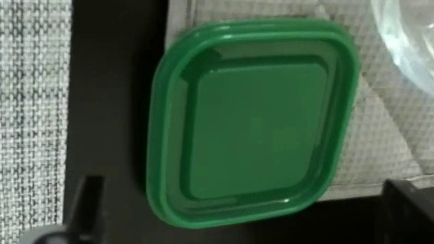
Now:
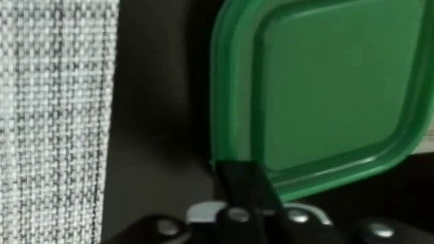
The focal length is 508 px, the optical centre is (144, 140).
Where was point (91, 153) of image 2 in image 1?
[50, 199]
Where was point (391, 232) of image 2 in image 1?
on the gripper
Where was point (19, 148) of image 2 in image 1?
out of view
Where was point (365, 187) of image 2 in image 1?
[289, 226]
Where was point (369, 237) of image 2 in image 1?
on the gripper
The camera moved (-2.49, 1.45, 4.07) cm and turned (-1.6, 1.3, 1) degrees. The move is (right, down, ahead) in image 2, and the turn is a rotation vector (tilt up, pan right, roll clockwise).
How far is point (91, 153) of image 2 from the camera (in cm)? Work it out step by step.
Match in image 1: (50, 199)
Lens distortion: small
With the camera's turn undone = (50, 199) rotated by (1.6, -1.3, -1) degrees = (39, 187)
Shift in x = 39 - 91 = -52 px
Pixels from centre = 39 - 144 = -105 px
Depth = (focal length * move right - pixels from centre * move ahead) / shift = (508 * (-2.49) - (-105) * 4.07) / (-52) = (-1264.92 - (-427.35)) / (-52) = -837.57 / (-52) = 16.1 cm
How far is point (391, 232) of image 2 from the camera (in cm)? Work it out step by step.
Match in image 1: it moves with the camera, so can't triangulate
Estimated depth ~ 11.8 cm
